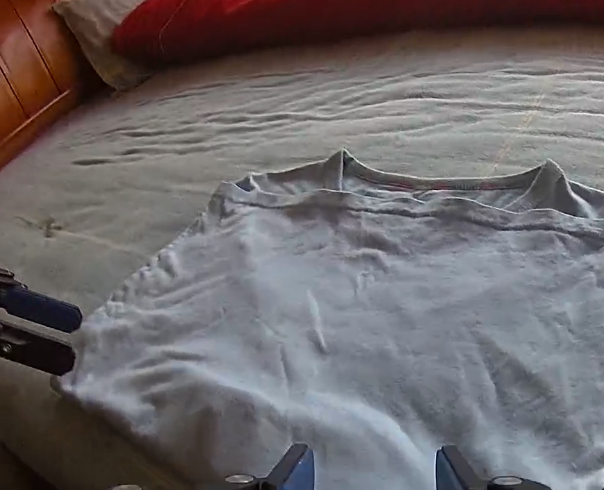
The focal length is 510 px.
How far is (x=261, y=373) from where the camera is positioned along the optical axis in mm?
287

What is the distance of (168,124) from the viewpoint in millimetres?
784

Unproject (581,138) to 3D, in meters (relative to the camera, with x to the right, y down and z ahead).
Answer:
(0.232, -0.100, 0.392)

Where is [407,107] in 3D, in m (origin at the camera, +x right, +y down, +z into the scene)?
(0.109, -0.150, 0.540)

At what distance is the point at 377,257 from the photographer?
1.092 feet

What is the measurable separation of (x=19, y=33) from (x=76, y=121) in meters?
0.429

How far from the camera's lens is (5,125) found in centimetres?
124.0

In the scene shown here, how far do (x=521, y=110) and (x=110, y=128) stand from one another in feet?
2.410

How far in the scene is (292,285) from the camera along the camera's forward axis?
1.108 ft

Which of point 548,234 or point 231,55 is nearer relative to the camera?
point 548,234

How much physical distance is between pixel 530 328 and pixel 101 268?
0.394 metres

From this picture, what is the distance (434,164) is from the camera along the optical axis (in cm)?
42.2

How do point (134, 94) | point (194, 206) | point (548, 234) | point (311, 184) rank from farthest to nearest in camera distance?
point (134, 94) → point (194, 206) → point (311, 184) → point (548, 234)

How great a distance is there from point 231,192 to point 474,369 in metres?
0.300

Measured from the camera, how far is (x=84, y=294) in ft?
1.497

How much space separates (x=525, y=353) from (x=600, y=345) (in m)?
0.038

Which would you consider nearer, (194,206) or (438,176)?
(438,176)

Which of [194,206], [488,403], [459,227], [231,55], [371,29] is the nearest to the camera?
[488,403]

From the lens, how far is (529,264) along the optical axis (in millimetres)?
281

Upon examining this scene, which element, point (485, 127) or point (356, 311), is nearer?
point (356, 311)

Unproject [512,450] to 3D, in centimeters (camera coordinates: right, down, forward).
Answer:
(9.1, 8.8, 19.9)

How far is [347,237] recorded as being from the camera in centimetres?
36.7

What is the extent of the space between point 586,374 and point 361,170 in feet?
0.854
